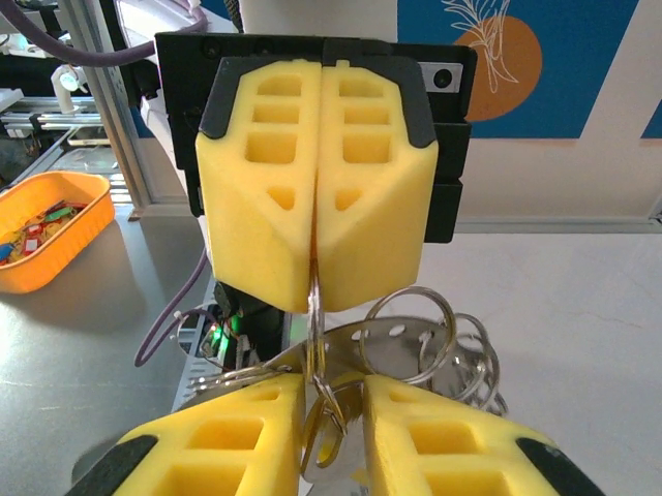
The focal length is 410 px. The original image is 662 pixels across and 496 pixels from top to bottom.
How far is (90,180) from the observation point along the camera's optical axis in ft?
2.355

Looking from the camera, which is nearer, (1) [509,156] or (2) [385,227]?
(2) [385,227]

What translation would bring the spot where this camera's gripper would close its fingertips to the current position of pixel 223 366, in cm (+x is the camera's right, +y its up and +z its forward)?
(-12.9, -11.0, 39.9)

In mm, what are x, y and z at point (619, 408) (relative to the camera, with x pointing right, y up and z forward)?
(337, -187, 468)

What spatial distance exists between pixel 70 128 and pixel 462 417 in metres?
1.196

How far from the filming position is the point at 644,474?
41.4 centimetres

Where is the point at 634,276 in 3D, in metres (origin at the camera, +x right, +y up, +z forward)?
(0.483, -0.045, 0.636)

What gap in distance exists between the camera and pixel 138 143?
2.294 ft

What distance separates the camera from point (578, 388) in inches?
19.16

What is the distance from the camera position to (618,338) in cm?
54.3

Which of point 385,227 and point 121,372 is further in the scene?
point 121,372

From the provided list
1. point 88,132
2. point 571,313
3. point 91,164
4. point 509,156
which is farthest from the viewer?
point 88,132

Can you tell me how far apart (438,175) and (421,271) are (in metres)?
0.514

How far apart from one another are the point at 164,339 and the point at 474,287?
447 mm

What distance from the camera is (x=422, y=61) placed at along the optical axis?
132mm

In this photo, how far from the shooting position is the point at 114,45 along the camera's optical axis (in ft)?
1.275

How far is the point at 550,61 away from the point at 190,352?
0.678 metres

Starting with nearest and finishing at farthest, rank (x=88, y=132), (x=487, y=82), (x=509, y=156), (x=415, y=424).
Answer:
(x=415, y=424)
(x=487, y=82)
(x=509, y=156)
(x=88, y=132)

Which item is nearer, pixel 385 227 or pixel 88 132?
pixel 385 227

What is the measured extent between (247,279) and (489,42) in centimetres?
65.9

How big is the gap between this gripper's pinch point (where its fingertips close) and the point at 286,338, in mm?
457

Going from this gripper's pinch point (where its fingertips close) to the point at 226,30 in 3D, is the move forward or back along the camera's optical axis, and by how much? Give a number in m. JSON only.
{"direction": "forward", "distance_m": 0.212}

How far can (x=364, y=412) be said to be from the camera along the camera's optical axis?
3.31 inches

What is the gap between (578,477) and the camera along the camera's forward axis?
55mm

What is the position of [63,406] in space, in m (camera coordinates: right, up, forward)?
(-0.305, -0.183, 0.463)

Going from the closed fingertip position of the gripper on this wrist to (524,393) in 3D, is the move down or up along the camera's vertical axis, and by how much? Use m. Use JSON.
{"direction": "down", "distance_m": 0.140}

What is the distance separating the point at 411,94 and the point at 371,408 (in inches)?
2.76
